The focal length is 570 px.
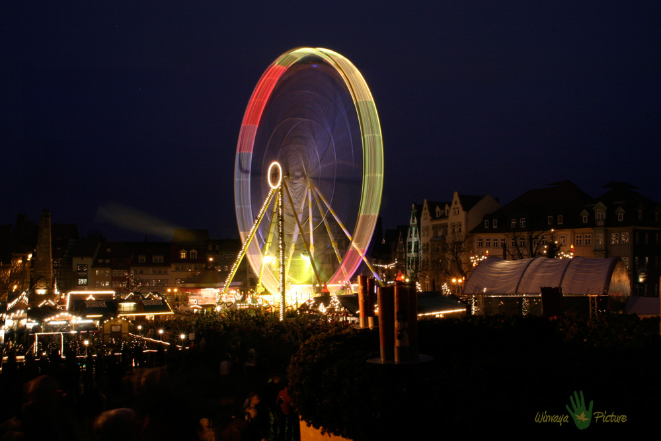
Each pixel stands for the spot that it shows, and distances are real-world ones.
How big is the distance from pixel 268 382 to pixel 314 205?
20328 mm

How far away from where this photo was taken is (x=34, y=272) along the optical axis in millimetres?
49375

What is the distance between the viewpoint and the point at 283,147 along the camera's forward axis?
3183cm

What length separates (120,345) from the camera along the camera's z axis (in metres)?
19.2

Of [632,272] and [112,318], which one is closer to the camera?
[112,318]

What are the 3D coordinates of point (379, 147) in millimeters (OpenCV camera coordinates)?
(2264, -3374, 26094)

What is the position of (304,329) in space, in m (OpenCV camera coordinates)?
(-0.90, 3.78, 19.66)

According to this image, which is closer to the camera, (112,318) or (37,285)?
(112,318)

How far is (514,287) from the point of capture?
25.5m

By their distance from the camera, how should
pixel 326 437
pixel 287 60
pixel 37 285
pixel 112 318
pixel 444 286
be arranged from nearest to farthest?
pixel 326 437, pixel 112 318, pixel 287 60, pixel 37 285, pixel 444 286

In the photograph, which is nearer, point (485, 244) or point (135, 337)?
point (135, 337)

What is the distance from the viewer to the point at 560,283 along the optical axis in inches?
945

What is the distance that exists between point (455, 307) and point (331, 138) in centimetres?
1024

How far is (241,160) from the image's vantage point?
112ft

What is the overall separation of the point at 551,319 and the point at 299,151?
1983 centimetres

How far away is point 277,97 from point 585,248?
120ft

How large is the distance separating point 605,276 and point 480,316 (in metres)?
12.3

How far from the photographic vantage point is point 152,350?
18.3m

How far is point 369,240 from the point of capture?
26281 mm

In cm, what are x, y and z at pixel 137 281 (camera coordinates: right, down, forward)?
(-2683, 844, 7875)

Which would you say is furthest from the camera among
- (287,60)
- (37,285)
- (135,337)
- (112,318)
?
(37,285)

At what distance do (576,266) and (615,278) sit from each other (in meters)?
1.61

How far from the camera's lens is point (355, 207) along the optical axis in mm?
27562
